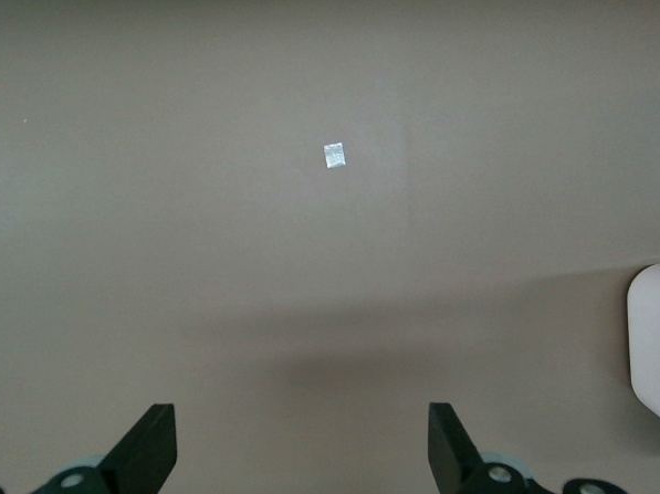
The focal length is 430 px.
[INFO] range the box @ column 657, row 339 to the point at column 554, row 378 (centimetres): 13
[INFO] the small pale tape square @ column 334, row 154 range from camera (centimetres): 55
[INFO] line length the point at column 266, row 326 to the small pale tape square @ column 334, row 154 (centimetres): 24
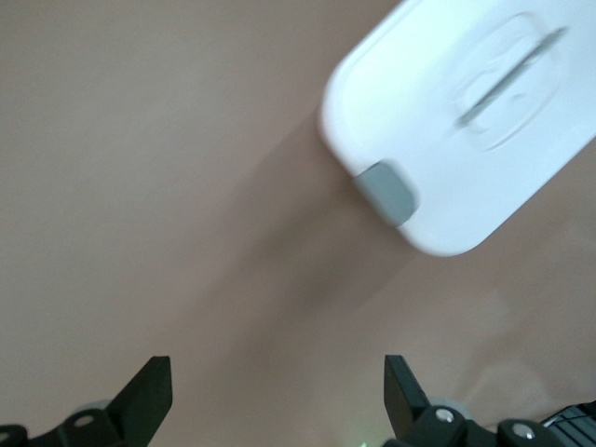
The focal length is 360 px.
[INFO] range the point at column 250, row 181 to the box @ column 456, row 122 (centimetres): 25
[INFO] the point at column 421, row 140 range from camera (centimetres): 34
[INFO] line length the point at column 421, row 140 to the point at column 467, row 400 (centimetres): 53
